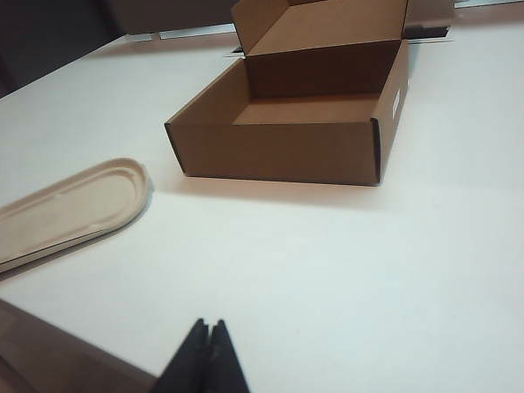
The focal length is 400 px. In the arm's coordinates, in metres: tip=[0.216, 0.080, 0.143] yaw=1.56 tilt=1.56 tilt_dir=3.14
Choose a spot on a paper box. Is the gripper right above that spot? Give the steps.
Paper box: at (301, 115)
Going straight down, the gripper lands: below the picture
Gap right in the picture ≈ 0.039 m
Gap up in the picture ≈ 0.388 m
Picture right, in the arm's axes = (cos(yaw), sin(yaw)) = (cos(1.56), sin(1.56)) = (0.011, 1.000)
Picture up, in the arm's axes = (-sin(yaw), cos(yaw)) = (-1.000, 0.011)
Move = gap right × picture right + gap up × picture up = 0.039 × (0.011, 1.000) + 0.388 × (-1.000, 0.011) = (-0.388, 0.043) m
Goal = tip + move = (0.216, 0.080) + (-0.388, 0.043) = (-0.172, 0.123) m
Length of the move = √((-0.388)² + 0.043²) = 0.390 m
Lined up (within 0.02 m)? 0.390 ≥ 0.02, so no
